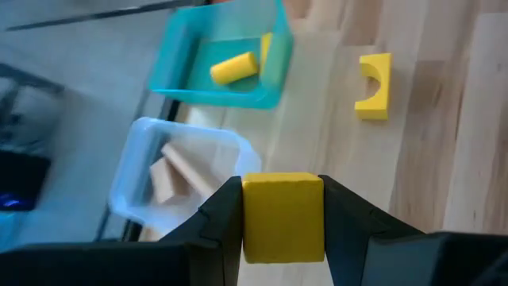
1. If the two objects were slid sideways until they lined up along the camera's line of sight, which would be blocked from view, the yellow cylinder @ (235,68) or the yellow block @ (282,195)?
The yellow cylinder
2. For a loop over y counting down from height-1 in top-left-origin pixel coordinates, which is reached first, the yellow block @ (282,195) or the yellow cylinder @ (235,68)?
The yellow block
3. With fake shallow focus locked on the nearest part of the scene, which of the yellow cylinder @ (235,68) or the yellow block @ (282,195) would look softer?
The yellow cylinder
